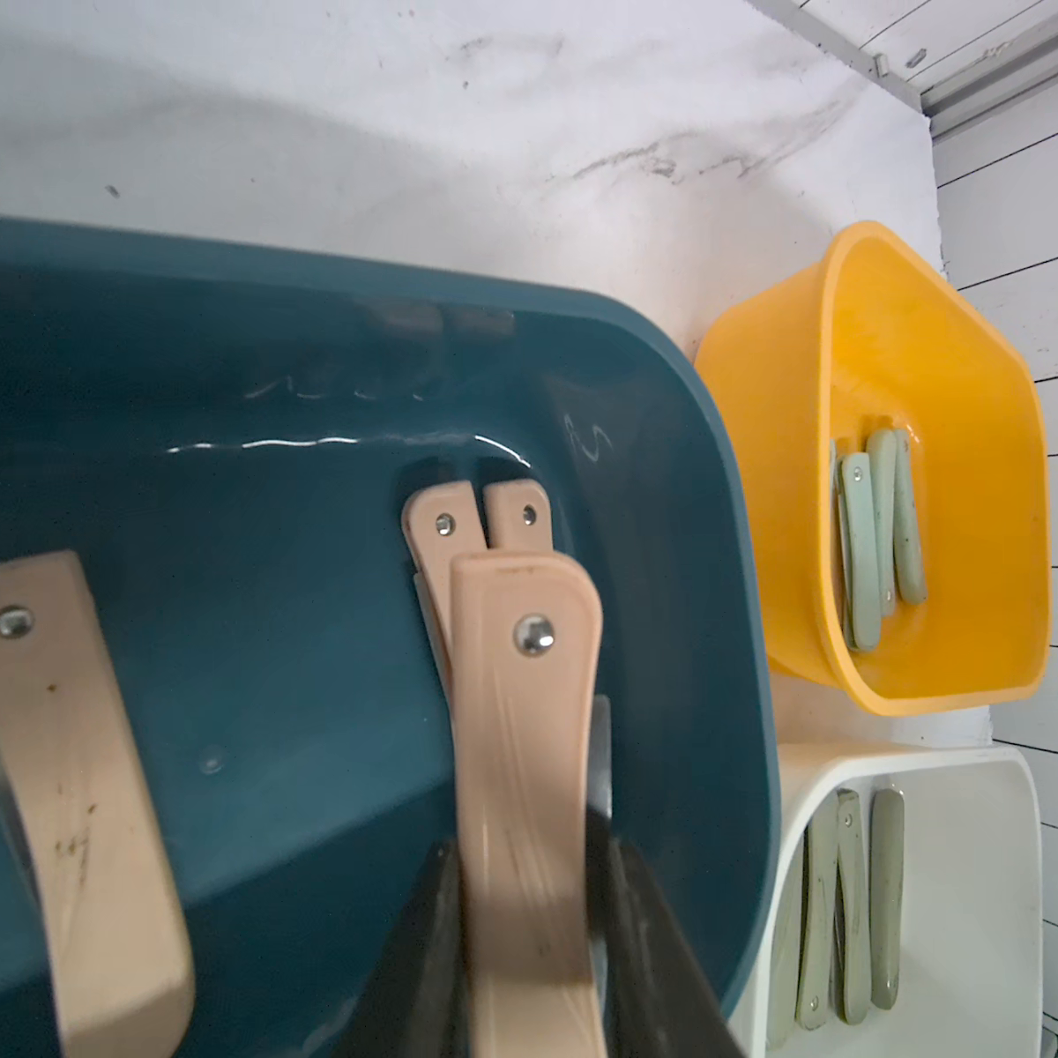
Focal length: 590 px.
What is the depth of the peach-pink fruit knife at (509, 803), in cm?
8.4
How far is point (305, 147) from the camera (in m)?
0.156
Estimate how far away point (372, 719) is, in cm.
15.8
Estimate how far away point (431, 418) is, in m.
0.162
